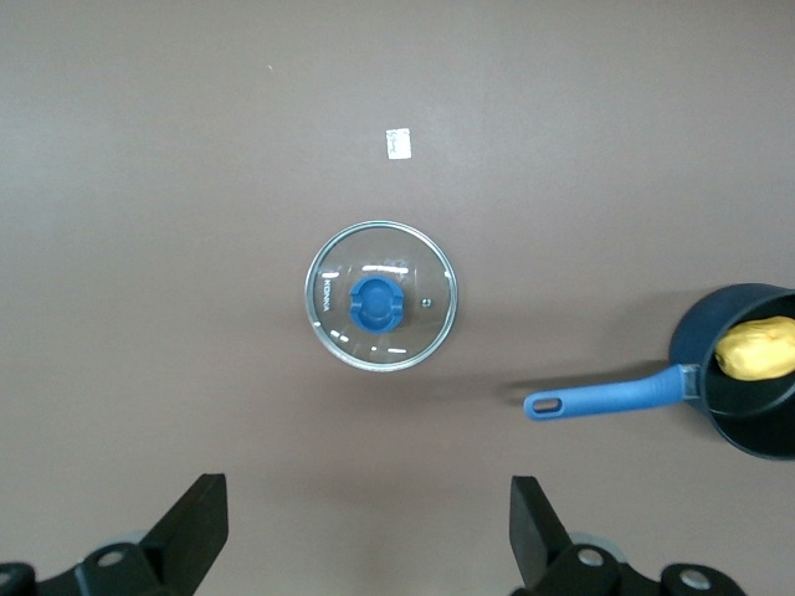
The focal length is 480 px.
Compared with the pot at [702, 339], the lid sits to the left in the photo.
Since the lid won't move, the potato must go to the left in the image to meet it.
